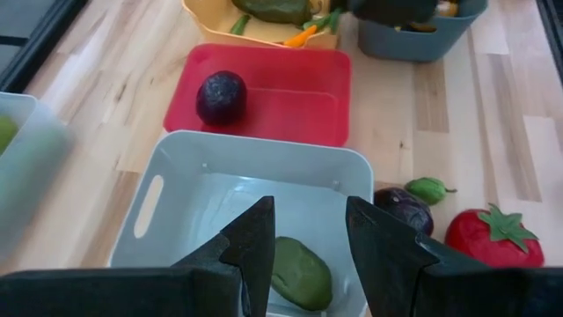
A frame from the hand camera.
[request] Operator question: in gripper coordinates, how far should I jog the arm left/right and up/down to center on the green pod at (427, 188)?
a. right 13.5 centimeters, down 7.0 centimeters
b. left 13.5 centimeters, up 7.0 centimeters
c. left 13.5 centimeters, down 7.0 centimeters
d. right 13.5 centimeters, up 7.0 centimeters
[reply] a
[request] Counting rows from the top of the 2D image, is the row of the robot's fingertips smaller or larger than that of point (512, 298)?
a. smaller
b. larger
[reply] a
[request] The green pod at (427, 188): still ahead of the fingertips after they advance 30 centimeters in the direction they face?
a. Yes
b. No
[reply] b
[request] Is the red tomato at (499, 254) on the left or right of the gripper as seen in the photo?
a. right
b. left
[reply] a
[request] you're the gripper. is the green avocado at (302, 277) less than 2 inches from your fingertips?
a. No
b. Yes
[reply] a
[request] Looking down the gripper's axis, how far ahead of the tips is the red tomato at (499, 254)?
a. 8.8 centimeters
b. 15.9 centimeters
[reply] a
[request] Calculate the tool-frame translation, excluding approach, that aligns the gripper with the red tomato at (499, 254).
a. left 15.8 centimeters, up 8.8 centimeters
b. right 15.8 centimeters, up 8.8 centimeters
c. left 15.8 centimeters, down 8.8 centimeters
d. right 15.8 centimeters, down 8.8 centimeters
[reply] d
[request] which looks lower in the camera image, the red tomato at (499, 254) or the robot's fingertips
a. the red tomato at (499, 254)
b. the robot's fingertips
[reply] a
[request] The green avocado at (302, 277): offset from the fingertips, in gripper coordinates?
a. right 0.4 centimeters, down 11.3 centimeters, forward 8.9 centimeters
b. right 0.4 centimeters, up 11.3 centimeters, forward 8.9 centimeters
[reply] a
